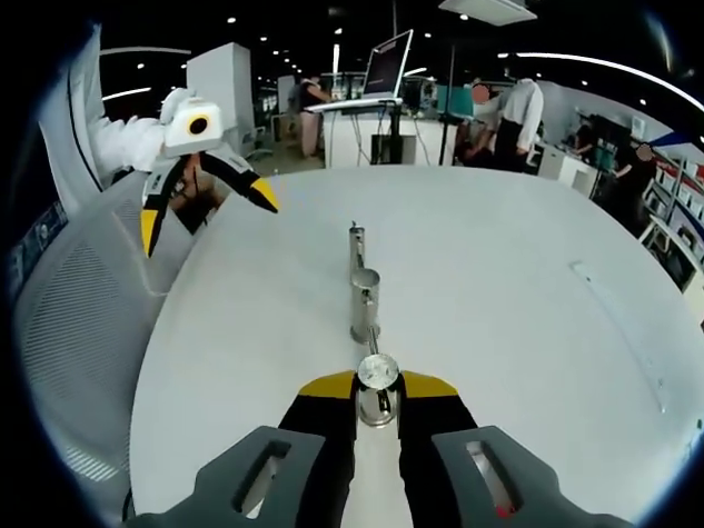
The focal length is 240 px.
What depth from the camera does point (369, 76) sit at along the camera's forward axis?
69.9 cm

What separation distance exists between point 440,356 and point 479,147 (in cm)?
217.4

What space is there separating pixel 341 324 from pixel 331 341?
0.066ft

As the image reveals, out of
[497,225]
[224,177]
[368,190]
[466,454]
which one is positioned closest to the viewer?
[466,454]

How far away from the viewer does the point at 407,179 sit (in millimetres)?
486

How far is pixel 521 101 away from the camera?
996mm

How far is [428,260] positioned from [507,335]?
0.13m

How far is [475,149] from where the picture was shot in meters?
1.74

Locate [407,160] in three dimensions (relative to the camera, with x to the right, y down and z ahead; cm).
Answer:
(53.3, -101.7, 211.1)

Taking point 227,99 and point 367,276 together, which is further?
point 227,99

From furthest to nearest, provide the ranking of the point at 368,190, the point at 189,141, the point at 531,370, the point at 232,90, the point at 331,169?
the point at 232,90 → the point at 331,169 → the point at 368,190 → the point at 189,141 → the point at 531,370

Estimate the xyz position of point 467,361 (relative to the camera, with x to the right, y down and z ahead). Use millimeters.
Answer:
(94, 80, 164)

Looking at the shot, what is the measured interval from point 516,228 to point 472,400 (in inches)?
12.42

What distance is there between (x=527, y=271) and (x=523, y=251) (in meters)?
0.05

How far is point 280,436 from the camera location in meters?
0.06

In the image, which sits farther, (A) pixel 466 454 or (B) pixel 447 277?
(B) pixel 447 277

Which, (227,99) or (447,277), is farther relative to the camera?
(227,99)

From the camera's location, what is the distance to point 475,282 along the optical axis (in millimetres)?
234

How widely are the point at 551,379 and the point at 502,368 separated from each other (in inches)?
2.22

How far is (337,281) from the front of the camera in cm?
24.5

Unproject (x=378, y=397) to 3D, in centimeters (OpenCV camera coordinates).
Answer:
(1.2, 6.5, 10.2)

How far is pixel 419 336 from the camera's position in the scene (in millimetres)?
189

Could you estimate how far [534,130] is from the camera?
1.03m
